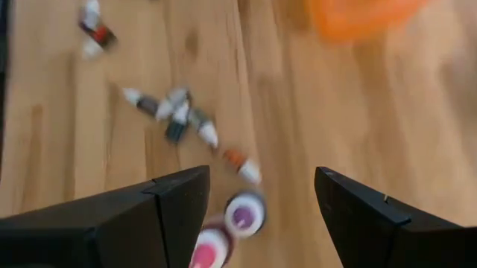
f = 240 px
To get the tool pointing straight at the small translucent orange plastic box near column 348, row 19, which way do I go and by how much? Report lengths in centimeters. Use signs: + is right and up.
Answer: (10.8, 8.2)
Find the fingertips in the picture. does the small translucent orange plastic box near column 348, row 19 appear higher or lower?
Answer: higher
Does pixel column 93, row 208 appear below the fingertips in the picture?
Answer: yes
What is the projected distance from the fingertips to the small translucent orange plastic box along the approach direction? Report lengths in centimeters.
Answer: 20.6
